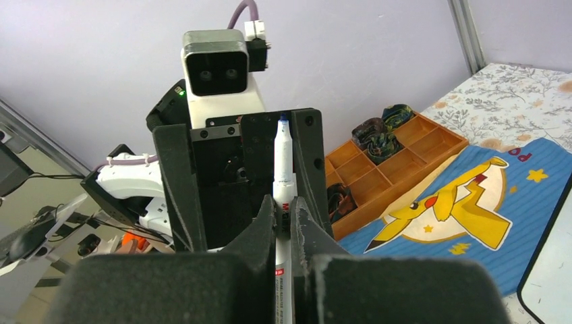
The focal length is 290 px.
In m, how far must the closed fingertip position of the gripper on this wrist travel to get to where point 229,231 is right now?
0.083

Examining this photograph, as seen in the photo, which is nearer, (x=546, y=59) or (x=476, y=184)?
(x=476, y=184)

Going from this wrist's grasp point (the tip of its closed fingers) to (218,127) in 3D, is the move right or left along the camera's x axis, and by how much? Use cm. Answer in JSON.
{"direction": "left", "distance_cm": 5.2}

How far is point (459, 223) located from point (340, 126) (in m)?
0.420

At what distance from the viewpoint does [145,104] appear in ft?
2.268

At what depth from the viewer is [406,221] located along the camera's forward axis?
0.552 meters

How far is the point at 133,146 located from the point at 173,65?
22.9cm

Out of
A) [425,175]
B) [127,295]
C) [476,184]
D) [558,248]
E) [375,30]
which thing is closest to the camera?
[127,295]

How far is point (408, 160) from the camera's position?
664 millimetres

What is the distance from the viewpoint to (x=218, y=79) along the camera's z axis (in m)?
0.211

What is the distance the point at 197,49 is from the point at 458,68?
0.882 metres

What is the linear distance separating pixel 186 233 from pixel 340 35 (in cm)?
68.8

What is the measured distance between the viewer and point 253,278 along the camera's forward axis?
44 millimetres

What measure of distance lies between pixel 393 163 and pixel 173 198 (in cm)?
58.0

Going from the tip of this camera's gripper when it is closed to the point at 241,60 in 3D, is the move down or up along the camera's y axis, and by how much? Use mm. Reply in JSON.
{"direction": "up", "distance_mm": 90}

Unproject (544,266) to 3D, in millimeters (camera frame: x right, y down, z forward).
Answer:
(298, 118, 336)

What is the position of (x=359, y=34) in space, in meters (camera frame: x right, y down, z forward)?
(0.180, -0.333, 0.736)

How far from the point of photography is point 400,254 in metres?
0.519

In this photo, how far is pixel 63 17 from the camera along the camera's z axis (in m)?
0.589

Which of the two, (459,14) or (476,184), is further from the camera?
(459,14)

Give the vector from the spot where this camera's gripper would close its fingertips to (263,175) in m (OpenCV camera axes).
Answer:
(-0.019, -0.011, 0.073)

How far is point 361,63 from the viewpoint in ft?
2.524

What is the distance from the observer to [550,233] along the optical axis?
1.073ft

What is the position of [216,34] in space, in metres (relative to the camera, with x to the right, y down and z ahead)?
(-0.049, -0.089, 0.197)

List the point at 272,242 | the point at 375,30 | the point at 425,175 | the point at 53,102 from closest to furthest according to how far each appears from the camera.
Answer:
the point at 272,242
the point at 425,175
the point at 53,102
the point at 375,30

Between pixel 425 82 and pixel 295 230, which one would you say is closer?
pixel 295 230

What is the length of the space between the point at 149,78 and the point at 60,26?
0.187m
